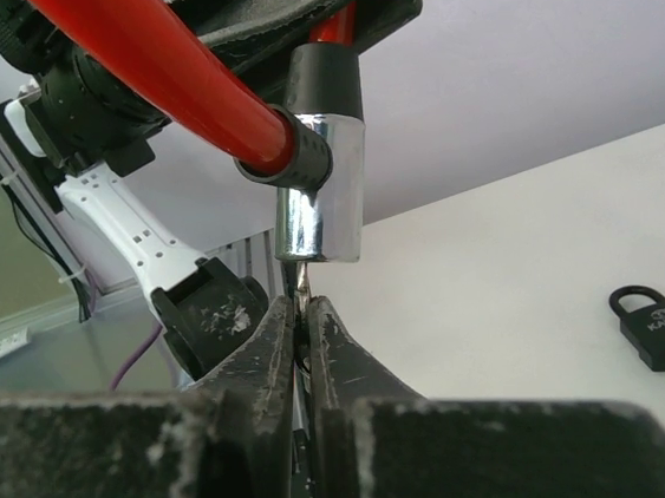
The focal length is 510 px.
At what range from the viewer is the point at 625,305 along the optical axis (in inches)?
17.74

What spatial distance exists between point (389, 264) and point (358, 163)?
18.85 inches

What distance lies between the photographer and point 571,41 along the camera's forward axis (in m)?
0.68

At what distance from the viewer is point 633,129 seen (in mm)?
758

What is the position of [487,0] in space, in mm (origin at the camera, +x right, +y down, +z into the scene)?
(191, -308, 635)

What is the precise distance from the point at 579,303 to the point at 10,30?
1.555ft

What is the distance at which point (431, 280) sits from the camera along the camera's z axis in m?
0.56

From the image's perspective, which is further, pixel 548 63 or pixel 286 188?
pixel 548 63

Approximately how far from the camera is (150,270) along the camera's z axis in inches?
16.71

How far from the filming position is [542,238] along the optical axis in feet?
1.84

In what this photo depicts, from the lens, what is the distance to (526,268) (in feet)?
1.75

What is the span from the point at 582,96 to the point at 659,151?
0.14 m

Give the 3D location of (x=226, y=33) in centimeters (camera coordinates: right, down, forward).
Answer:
(-3.2, -6.5, 15.2)

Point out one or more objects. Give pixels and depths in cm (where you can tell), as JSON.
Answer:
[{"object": "silver lock cylinder", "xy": [320, 200], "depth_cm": 12.5}, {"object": "thin metal key", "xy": [299, 288]}]

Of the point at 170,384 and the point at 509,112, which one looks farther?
the point at 509,112

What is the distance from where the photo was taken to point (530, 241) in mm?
565

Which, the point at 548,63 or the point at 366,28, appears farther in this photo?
the point at 548,63

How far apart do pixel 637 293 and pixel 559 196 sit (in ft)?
0.63
